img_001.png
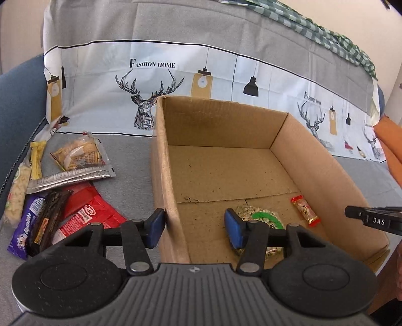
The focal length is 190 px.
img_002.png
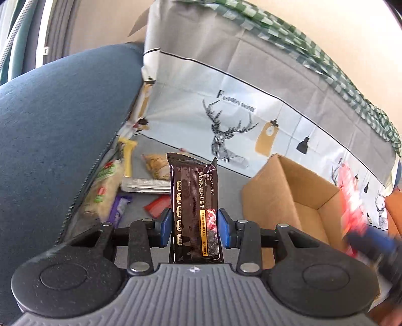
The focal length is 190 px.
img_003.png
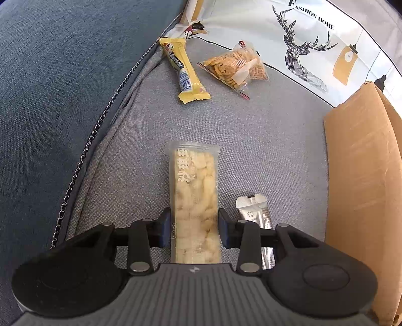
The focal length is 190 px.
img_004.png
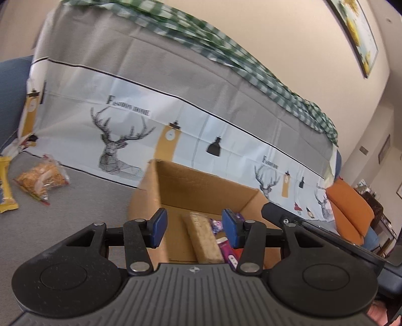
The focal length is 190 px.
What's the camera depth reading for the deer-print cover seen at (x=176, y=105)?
53.2 cm
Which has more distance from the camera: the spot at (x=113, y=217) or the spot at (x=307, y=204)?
the spot at (x=307, y=204)
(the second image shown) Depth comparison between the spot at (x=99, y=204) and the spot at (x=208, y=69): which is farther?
the spot at (x=208, y=69)
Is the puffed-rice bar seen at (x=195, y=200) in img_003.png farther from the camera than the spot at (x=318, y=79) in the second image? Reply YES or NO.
NO
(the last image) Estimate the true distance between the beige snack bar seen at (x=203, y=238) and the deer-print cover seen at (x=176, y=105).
38.3 cm
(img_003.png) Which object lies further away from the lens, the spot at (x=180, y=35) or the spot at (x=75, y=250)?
the spot at (x=180, y=35)
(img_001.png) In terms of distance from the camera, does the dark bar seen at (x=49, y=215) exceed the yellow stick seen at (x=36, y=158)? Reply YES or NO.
NO
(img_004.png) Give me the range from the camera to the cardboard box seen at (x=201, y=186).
38.2 cm
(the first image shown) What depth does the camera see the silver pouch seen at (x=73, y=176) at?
26.0 cm
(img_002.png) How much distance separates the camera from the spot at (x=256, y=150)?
59.0 cm
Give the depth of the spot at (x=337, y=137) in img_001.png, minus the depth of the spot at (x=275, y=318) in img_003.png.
62.2 cm
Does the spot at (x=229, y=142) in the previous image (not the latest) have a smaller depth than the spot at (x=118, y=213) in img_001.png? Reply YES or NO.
YES
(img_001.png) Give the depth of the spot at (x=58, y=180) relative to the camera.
24.3 cm
